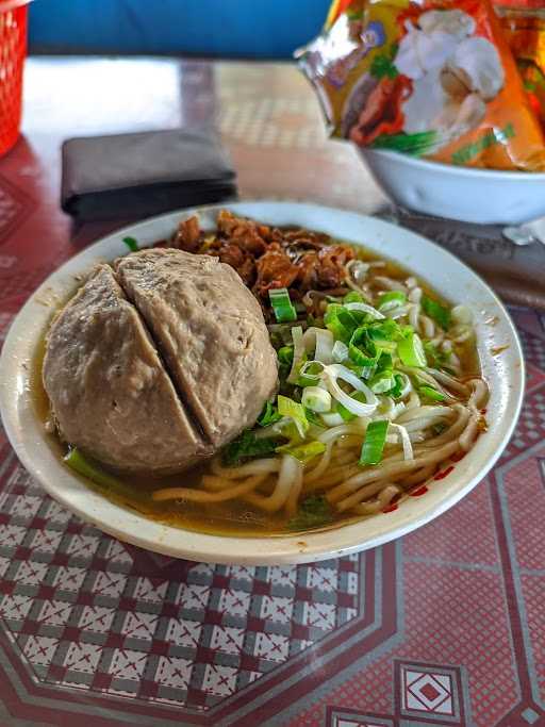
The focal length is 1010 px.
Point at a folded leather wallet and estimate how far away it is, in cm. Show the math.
Position in the image: (144, 174)
Edges: (63, 180), (231, 165)
Size in the image = sqrt((231 - 63)^2 + (180 - 165)^2) = 169 px
Physical size ≈ 9.9 cm
Depth = focal length * physical size / size in the image = 1010 * 9.9 / 169 = 59.2 cm
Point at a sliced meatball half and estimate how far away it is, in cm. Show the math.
Position in the image: (115, 384)
Edges: (72, 299), (160, 472)
Size in the image = sqrt((160 - 72)^2 + (472 - 299)^2) = 194 px
Physical size ≈ 7.5 cm
Depth = focal length * physical size / size in the image = 1010 * 7.5 / 194 = 39.0 cm
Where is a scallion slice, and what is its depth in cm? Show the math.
Position in the image: (297, 354)
Edges: (294, 382), (299, 326)
Size in the image = sqrt((299 - 294)^2 + (382 - 326)^2) = 56 px
Physical size ≈ 2.6 cm
Depth = focal length * physical size / size in the image = 1010 * 2.6 / 56 = 46.9 cm
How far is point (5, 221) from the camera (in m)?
0.61
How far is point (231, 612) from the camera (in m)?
0.40
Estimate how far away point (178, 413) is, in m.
0.39
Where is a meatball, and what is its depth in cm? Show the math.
Position in the image: (158, 362)
Edges: (58, 426), (253, 300)
Size in the image = sqrt((253 - 58)^2 + (426 - 300)^2) = 232 px
Physical size ≈ 9.1 cm
Depth = focal length * physical size / size in the image = 1010 * 9.1 / 232 = 39.6 cm
